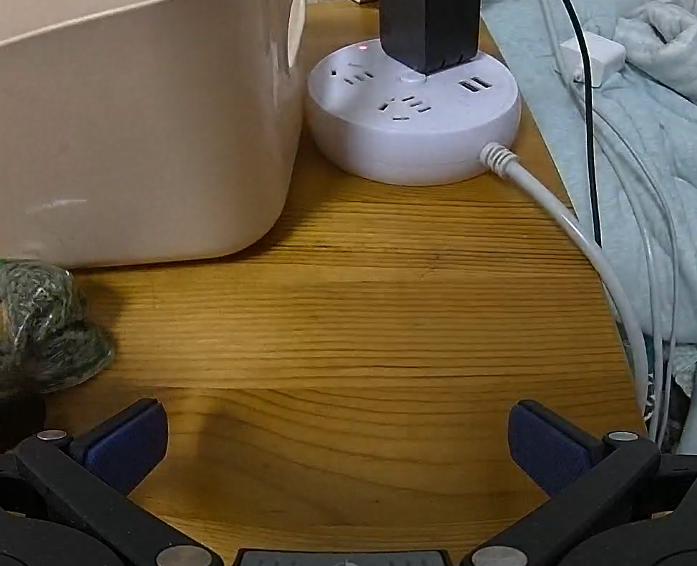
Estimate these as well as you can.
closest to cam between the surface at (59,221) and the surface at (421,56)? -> That would be the surface at (59,221).
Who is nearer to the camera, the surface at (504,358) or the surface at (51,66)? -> Should be the surface at (51,66).
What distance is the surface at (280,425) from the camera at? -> Depth: 17.8 centimeters.
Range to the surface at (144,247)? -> 21.0 centimeters from the camera.
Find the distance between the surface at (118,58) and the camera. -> 13.8 centimeters from the camera.
